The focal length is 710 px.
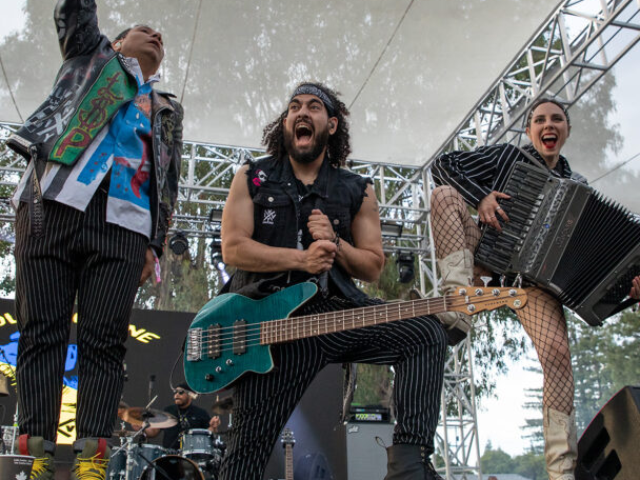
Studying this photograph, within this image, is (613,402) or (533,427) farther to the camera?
(533,427)

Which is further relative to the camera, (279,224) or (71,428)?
(71,428)

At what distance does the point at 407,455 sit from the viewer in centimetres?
229

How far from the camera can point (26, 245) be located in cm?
233

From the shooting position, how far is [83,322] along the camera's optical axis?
2.33 meters

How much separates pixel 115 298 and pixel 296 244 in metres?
0.75

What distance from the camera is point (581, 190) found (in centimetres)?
295

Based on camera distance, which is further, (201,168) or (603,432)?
(201,168)

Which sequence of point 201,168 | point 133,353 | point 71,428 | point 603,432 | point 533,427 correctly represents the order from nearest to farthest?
point 603,432
point 71,428
point 133,353
point 201,168
point 533,427

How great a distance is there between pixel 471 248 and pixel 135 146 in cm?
145

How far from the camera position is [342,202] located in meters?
2.89

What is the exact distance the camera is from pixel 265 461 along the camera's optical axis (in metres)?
2.48

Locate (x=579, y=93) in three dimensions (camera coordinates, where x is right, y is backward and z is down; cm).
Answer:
(282, -766, -160)

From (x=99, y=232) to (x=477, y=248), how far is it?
158 centimetres

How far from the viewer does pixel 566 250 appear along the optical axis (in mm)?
2933

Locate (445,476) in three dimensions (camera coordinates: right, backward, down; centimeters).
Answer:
(177, -1021, 332)

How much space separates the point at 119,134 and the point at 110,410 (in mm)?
968

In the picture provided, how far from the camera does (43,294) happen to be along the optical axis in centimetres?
227

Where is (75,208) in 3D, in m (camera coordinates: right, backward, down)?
(-0.81, -2.33, -0.10)

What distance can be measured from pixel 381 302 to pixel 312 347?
0.33m

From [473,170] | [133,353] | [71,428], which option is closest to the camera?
[473,170]

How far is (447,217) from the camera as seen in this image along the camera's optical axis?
3057 mm

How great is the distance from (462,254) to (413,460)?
0.97 metres
